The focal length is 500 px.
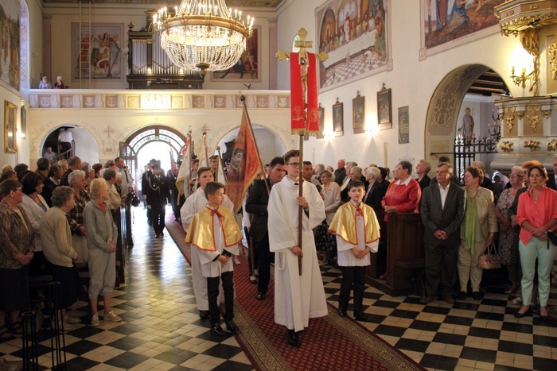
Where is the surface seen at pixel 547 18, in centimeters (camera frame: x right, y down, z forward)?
(410, -255, 755)

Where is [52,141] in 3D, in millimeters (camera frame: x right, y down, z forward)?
(-9184, -1812, 20390)

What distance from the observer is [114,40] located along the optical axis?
848 inches

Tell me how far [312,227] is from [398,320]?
5.21ft

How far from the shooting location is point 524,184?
6.57 meters

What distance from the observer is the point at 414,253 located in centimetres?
675

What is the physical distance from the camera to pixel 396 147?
12578 mm

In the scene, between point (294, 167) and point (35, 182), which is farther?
point (35, 182)

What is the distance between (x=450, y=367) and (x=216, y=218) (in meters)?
2.64

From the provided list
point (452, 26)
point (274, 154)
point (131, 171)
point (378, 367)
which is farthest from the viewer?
point (274, 154)

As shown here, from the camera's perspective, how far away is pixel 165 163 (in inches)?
985

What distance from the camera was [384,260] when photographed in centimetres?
736

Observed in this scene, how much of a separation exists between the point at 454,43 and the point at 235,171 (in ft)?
19.6

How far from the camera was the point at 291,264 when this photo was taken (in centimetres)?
484

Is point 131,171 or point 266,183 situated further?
point 131,171

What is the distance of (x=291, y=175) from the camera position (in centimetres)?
495

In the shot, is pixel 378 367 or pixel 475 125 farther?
pixel 475 125

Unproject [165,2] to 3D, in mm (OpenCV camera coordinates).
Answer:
(-4883, -7940, 21721)

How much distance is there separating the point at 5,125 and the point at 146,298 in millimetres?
10371

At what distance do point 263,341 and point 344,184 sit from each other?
17.0 feet

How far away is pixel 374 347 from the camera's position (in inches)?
186

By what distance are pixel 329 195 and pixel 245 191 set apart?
1716 millimetres

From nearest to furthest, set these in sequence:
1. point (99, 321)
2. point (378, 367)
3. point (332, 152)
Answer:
point (378, 367) < point (99, 321) < point (332, 152)
